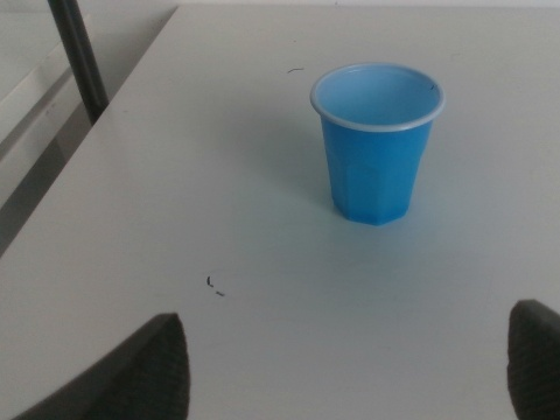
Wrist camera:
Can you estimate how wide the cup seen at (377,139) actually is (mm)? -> About 58 mm
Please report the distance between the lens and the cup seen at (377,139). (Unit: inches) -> About 10.6 in
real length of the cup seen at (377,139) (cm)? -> About 9.1 cm
